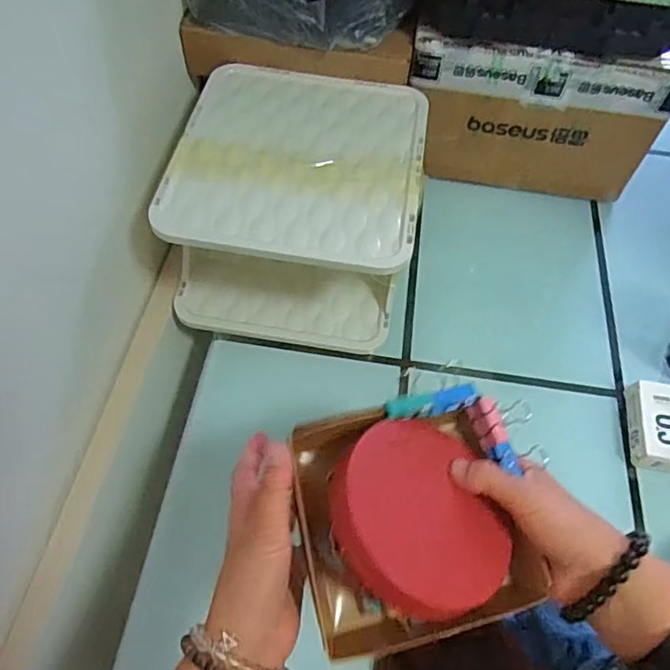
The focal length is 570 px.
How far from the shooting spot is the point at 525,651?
45.3cm

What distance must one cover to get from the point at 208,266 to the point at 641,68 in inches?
20.00

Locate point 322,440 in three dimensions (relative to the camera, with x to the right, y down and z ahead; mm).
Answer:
(-8, 68, 369)

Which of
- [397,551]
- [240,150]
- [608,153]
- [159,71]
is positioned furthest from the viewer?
[608,153]

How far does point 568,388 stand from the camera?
2.040 feet

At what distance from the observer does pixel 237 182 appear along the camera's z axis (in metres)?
0.537

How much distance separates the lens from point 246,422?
0.596 metres

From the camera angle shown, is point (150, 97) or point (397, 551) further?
point (150, 97)

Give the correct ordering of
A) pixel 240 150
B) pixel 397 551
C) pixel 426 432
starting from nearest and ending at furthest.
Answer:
pixel 397 551 < pixel 426 432 < pixel 240 150

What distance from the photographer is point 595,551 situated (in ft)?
1.083

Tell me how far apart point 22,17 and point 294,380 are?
0.406 metres

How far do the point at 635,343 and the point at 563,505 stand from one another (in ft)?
1.201

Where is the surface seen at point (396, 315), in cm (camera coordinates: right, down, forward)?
(6.8, -2.2, 63.6)

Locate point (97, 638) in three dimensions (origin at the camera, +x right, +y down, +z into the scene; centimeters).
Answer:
(-22.2, 28.4, 53.4)

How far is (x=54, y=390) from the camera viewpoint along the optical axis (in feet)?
1.636

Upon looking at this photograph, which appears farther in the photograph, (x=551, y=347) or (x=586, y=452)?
(x=551, y=347)

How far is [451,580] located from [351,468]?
0.084 m

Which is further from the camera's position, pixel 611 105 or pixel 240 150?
pixel 611 105

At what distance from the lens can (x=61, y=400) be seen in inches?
19.93

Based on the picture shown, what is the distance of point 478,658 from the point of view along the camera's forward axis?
0.451 m

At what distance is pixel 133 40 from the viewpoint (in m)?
0.567

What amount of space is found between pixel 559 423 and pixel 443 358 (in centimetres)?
13.8

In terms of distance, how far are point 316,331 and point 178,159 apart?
0.734 ft
